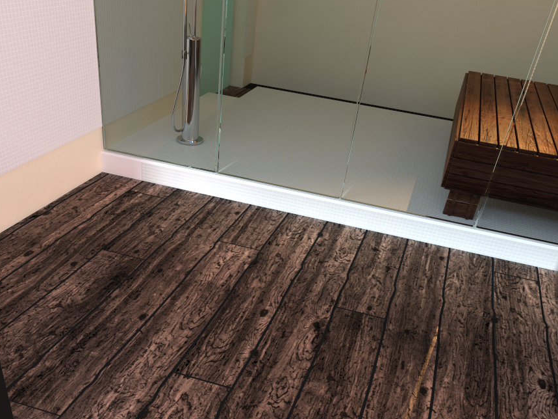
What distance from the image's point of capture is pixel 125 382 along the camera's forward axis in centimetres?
185

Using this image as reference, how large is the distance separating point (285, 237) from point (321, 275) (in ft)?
1.16

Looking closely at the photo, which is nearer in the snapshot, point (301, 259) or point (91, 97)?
point (301, 259)

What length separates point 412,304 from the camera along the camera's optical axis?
7.84 feet

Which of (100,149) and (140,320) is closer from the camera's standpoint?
(140,320)

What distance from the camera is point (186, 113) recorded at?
3000 mm

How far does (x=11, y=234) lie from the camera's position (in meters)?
2.59

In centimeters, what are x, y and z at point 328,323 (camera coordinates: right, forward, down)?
(19, 223, 44)

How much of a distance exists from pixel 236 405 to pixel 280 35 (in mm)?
1671

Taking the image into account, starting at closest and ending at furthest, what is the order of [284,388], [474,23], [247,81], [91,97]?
[284,388], [474,23], [247,81], [91,97]

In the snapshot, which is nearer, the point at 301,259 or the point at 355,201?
the point at 301,259

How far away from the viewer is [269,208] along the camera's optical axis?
3.08m

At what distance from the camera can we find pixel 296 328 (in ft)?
7.15

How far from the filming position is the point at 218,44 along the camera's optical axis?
110 inches

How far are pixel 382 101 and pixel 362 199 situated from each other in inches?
20.2

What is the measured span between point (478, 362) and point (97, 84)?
229 cm

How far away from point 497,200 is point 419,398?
1194 mm

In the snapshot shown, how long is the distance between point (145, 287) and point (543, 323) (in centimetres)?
165

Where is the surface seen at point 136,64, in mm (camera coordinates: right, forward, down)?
(-716, 2962, -726)

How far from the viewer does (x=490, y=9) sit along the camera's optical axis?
2.38 m

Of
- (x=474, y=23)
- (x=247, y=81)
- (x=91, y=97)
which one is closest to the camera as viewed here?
(x=474, y=23)

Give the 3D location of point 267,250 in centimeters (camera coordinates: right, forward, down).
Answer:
(-5, 268, 19)

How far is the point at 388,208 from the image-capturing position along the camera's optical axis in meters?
2.90
